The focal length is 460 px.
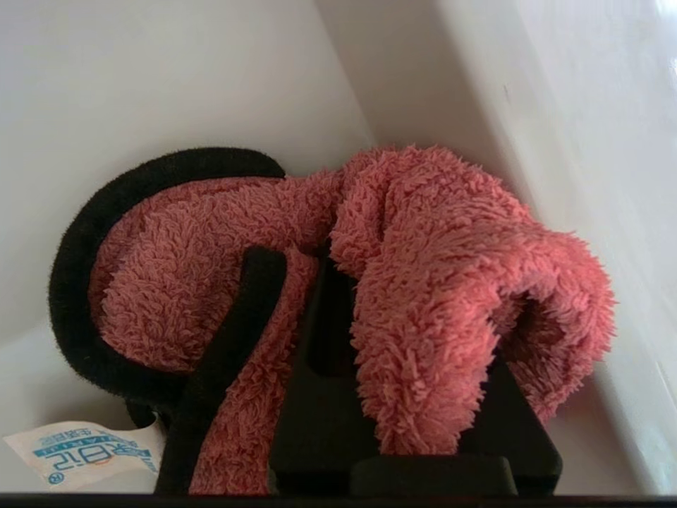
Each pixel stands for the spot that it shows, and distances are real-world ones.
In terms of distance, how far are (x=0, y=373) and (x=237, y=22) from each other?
0.401 feet

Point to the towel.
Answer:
(438,297)

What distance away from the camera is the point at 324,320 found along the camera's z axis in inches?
3.60

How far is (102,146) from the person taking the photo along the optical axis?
5.06 inches

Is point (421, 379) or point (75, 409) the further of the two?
point (75, 409)

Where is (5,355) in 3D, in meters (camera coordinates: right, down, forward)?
(-0.098, 0.030, 0.131)

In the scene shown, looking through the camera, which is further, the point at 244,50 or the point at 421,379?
the point at 244,50

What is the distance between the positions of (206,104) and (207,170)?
0.02 meters

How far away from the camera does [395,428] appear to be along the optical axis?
6.9 cm

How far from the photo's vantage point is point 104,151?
0.13m

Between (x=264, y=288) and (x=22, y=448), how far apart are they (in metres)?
0.09

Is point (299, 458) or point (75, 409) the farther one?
point (75, 409)

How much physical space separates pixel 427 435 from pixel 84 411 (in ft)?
0.37

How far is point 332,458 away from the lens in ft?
0.22

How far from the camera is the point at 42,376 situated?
5.24 inches

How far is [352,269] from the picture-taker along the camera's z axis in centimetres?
10.1

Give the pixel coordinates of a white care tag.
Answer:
(89, 451)

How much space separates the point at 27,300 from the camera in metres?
0.13

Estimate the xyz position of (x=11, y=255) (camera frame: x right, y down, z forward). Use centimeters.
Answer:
(-9.6, 0.0, 13.2)
